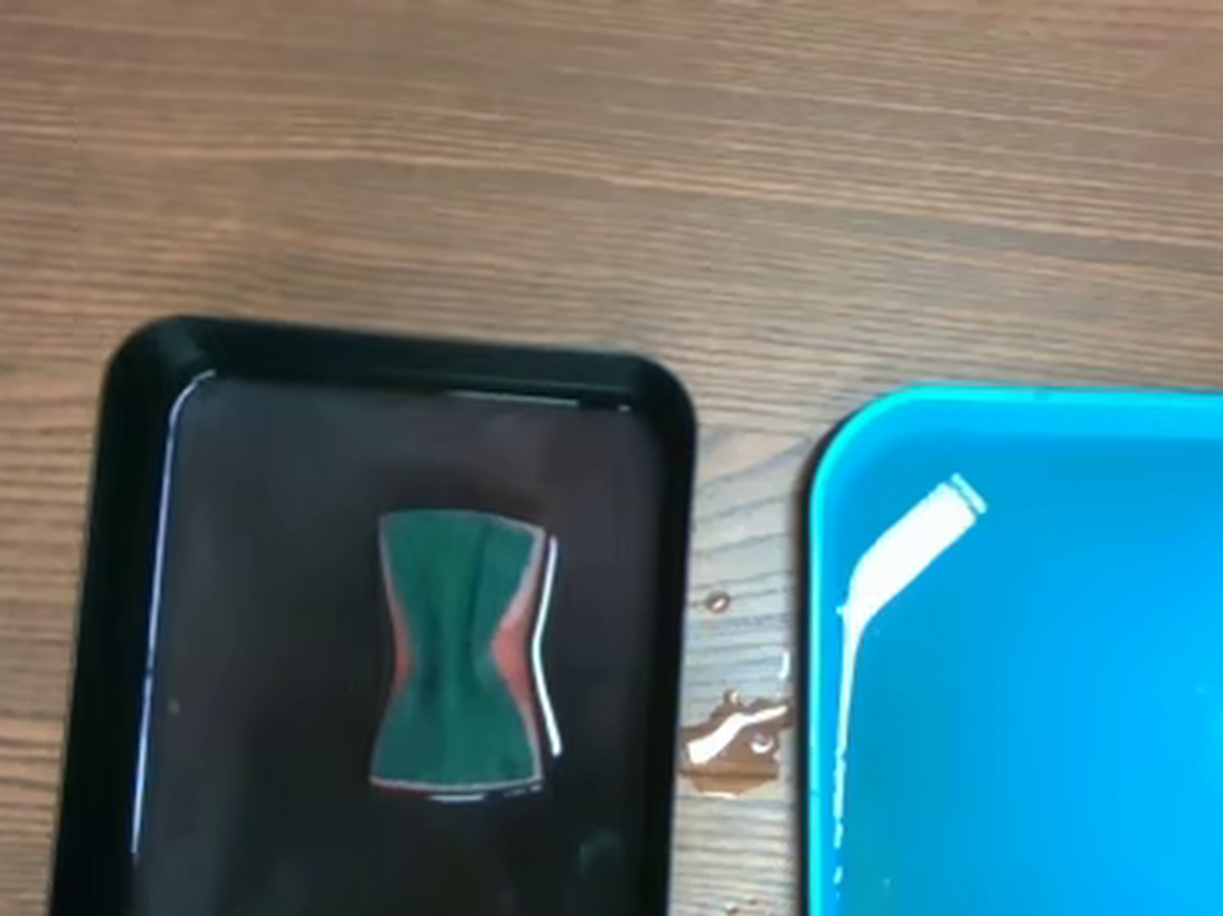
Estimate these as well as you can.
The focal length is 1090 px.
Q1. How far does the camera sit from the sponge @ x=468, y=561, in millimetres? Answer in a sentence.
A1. Seen from the camera, the sponge @ x=468, y=561 lies at a depth of 352 mm.

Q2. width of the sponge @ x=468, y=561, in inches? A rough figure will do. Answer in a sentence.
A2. For the sponge @ x=468, y=561, the width is 2 in.

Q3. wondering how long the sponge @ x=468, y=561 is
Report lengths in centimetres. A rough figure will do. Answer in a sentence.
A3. The maximum extent of the sponge @ x=468, y=561 is roughly 9 cm.

